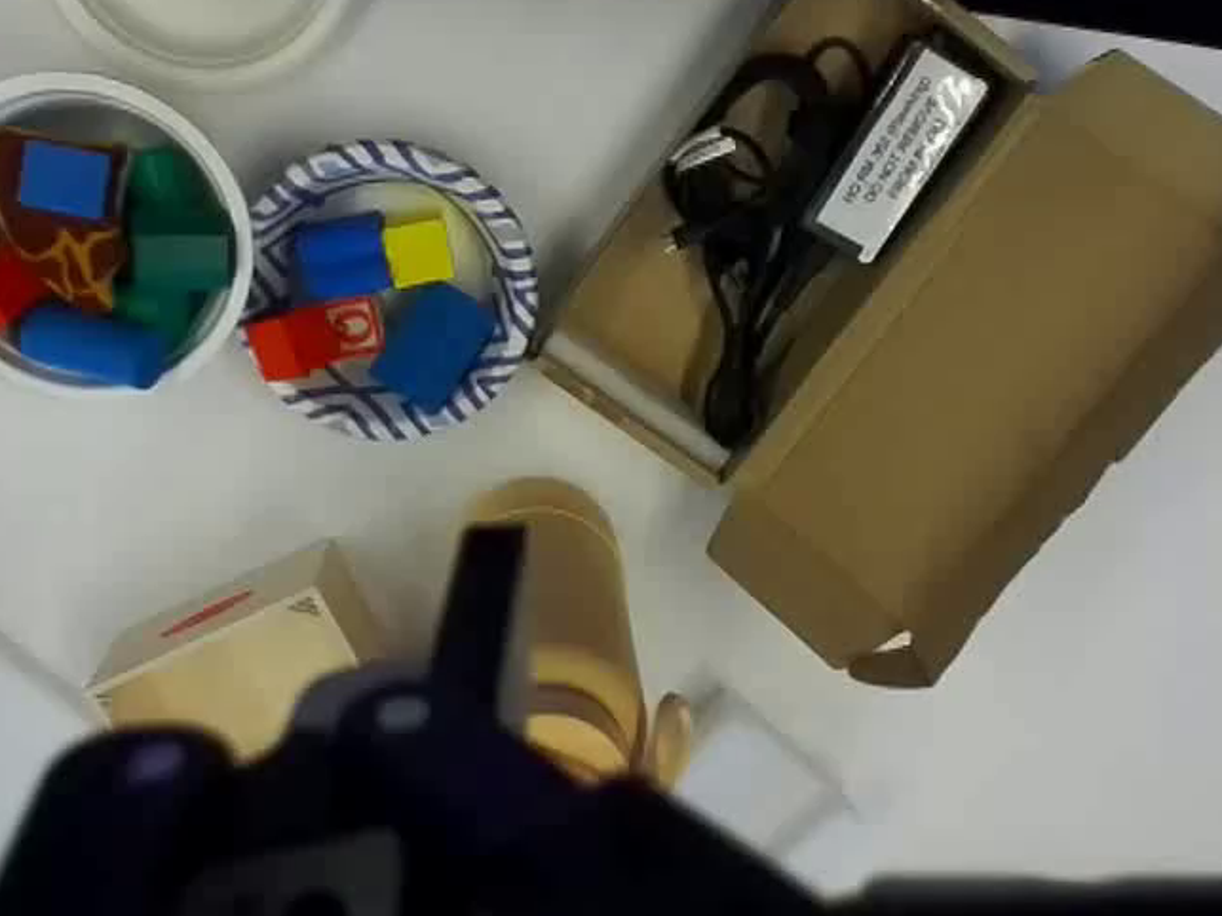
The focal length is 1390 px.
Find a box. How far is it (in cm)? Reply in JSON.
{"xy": [987, 354], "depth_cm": 73.6}
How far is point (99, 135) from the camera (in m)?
0.666
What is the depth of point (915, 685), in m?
0.711
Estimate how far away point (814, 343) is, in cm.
70.7
